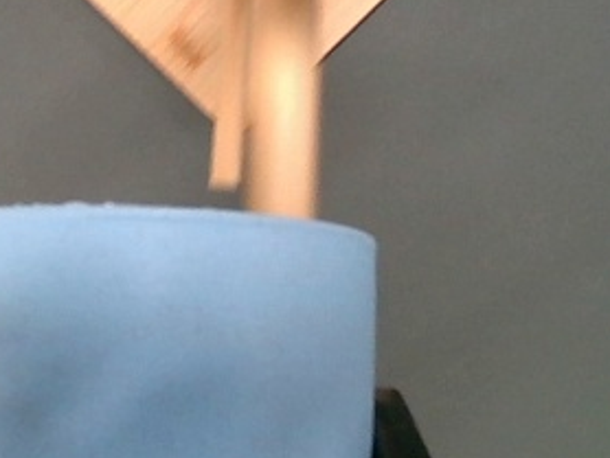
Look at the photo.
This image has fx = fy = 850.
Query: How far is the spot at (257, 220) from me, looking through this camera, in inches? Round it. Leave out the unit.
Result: 5
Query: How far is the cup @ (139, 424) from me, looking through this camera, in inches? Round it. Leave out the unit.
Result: 4
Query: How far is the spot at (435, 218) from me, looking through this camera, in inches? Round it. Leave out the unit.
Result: 19
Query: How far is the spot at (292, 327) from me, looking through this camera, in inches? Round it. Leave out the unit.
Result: 5
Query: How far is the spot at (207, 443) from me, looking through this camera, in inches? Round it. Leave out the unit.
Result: 5
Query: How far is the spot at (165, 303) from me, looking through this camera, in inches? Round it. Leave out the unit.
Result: 4
